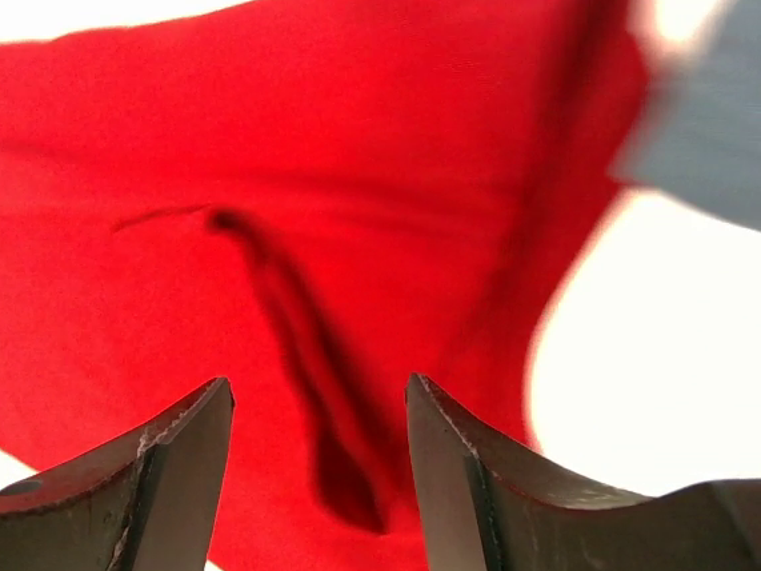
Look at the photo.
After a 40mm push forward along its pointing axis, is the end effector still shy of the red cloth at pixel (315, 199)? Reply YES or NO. YES
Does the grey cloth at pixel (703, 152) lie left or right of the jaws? Right
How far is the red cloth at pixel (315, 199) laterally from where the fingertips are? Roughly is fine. 4mm left
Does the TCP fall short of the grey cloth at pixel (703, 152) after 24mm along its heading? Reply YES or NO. YES
